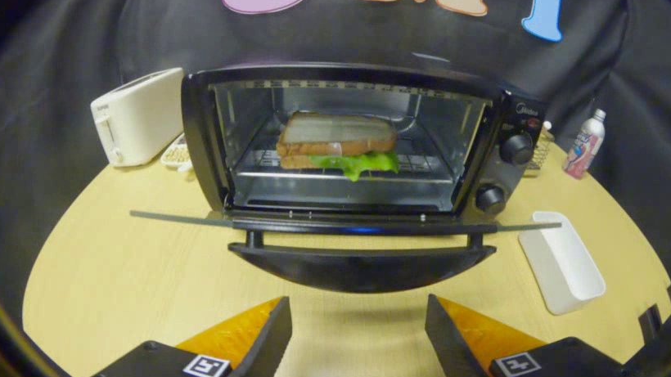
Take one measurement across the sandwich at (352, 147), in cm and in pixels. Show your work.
Physical size ≈ 11.4 cm
Opposite edges: (277, 143), (393, 150)
Apparent size = √((393 - 277)² + (150 - 143)²) = 116 px
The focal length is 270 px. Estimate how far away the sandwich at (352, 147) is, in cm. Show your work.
Depth = focal length × physical size / apparent size = 270 × 11.4 / 116 = 26.5 cm
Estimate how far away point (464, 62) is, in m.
0.621
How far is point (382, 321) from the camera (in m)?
0.209
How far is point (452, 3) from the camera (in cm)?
49.0
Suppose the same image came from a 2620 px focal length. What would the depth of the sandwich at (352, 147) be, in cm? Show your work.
Depth = focal length × physical size / apparent size = 2620 × 11.4 / 116 = 257.5 cm
